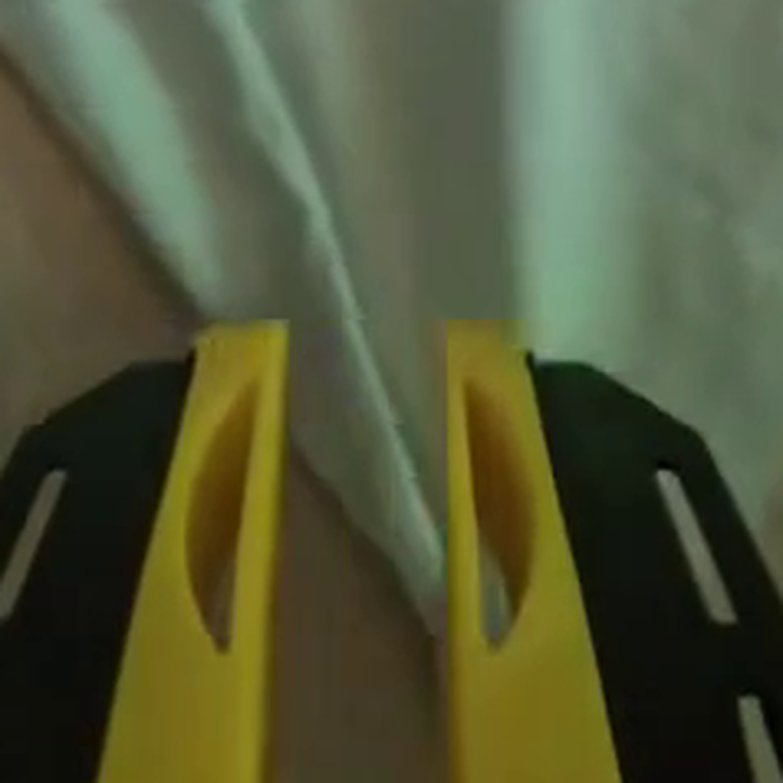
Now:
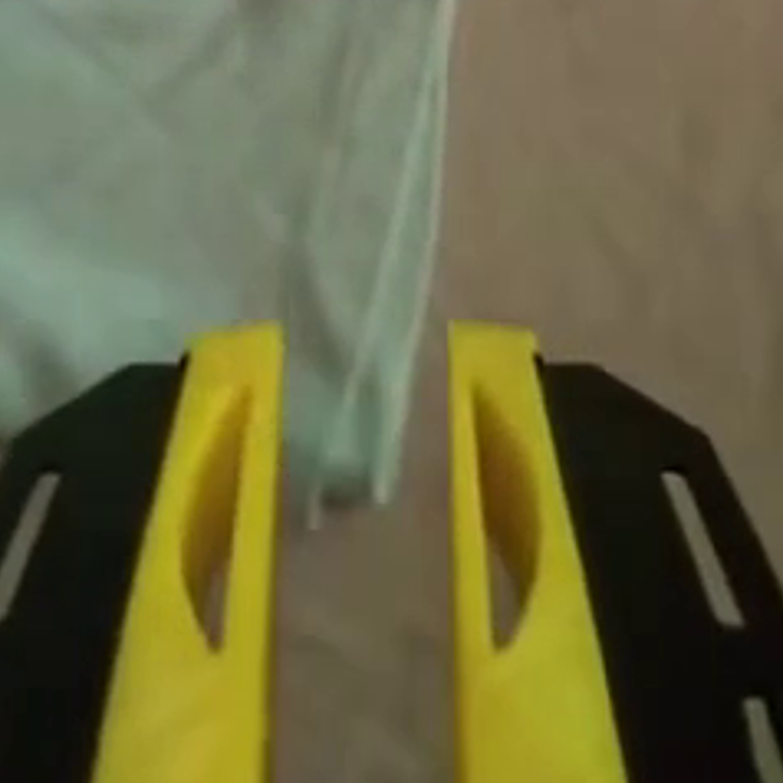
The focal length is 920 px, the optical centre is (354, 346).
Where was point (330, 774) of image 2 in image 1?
[748, 487]
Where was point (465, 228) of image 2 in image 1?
out of view
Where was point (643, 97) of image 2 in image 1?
out of view
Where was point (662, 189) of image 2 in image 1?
out of view
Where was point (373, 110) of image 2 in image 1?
out of view
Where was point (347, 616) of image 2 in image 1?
out of view
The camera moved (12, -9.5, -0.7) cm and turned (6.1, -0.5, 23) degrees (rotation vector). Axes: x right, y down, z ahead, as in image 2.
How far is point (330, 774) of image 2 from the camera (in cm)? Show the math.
Match in image 1: (748, 487)
Lens distortion: too large to triangulate
Depth ≈ 22.5 cm
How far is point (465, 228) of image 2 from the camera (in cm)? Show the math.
Match in image 1: out of view, so can't triangulate
Depth ≈ 23.3 cm
